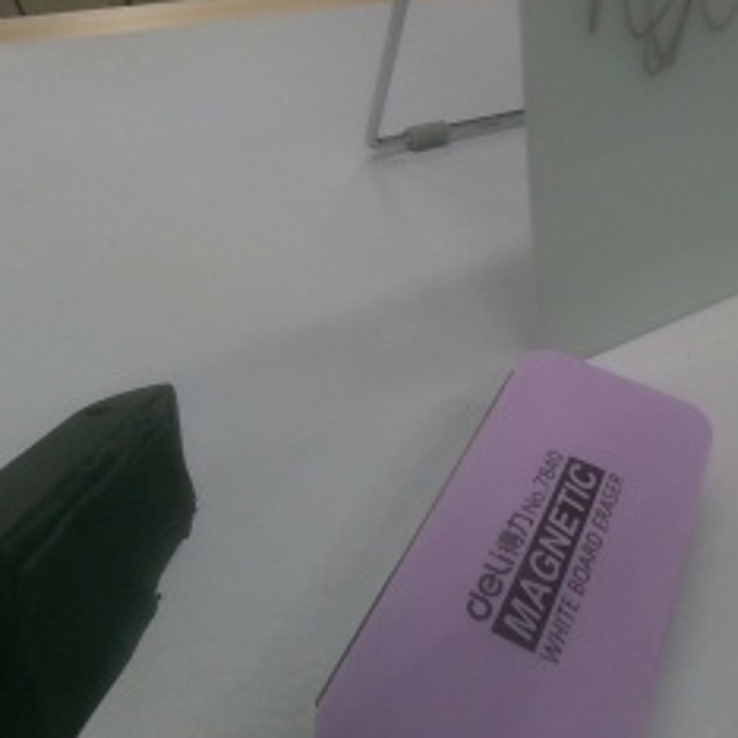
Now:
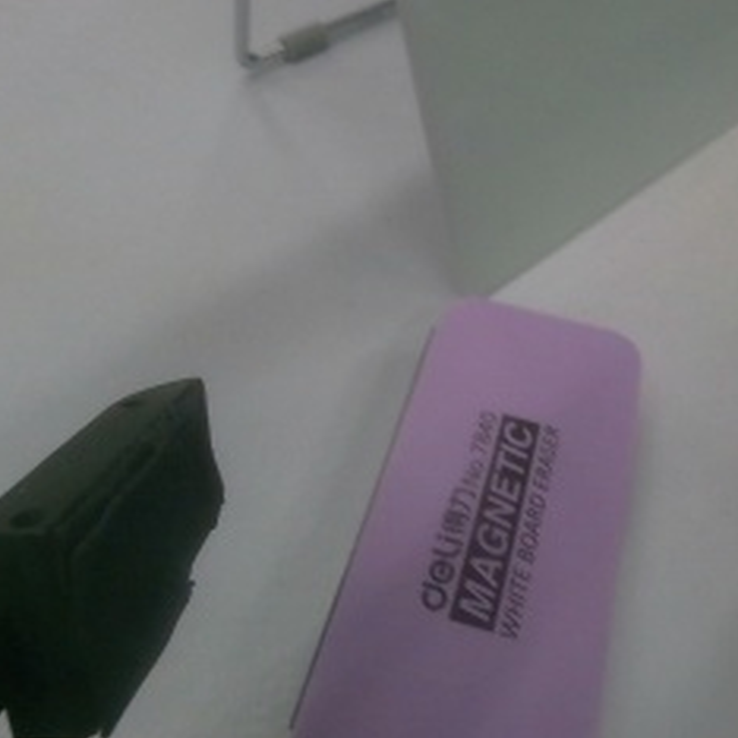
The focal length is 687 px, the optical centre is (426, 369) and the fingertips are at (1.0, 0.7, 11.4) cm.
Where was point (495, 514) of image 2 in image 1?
[550, 543]
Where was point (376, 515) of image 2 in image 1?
[429, 528]
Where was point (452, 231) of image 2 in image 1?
[542, 295]
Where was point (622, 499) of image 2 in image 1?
[682, 556]
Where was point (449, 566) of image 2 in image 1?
[498, 581]
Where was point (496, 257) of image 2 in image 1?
[580, 329]
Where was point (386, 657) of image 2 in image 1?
[421, 655]
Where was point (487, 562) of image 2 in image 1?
[537, 586]
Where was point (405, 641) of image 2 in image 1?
[443, 647]
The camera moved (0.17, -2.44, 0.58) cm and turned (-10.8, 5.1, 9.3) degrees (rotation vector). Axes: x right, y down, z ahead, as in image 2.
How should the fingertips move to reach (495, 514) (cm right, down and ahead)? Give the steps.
In image 1: (550, 543)
Lens distortion: small
Without the rotation = (550, 543) rotated by (10.8, -5.1, -9.3) degrees = (500, 393)
Parallax in y = 393 - 514 = -121 px
Pixels from centre = 393 - 369 = 24 px
Depth = (focal length * move down - pixels from centre * move ahead) / parallax = (687 * (-2.44) - 24 * 0.58) / (-121) = (-1676.28 - 13.92) / (-121) = -1690.2 / (-121) = 14.0 cm
Right of the camera = (x - centre x) * depth / focal length = (495 - 426) * 14.0 / 687 = 1.4 cm
Down from the camera = (y - centre y) * depth / focal length = (514 - 369) * 14.0 / 687 = 3.0 cm
From the fingertips = (right, down, depth) - fingertips = (1.4, 3.0, 14.0) - (1.0, 0.7, 11.4) = (0.4, 2.3, 2.6) cm
Between the fingers? no
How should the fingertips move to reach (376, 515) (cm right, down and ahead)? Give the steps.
In image 1: (429, 528)
Lens distortion: small
Without the rotation = (429, 528) rotated by (10.8, -5.1, -9.3) degrees = (383, 399)
Parallax in y = 399 - 515 = -116 px
Pixels from centre = 399 - 369 = 30 px
Depth = (focal length * move down - pixels from centre * move ahead) / parallax = (687 * (-2.44) - 30 * 0.58) / (-116) = (-1676.28 - 17.4) / (-116) = -1693.68 / (-116) = 14.6 cm
Right of the camera = (x - centre x) * depth / focal length = (376 - 426) * 14.6 / 687 = -1.1 cm
Down from the camera = (y - centre y) * depth / focal length = (515 - 369) * 14.6 / 687 = 3.1 cm
From the fingertips = (right, down, depth) - fingertips = (-1.1, 3.1, 14.6) - (1.0, 0.7, 11.4) = (-2.1, 2.4, 3.2) cm
Between the fingers? no
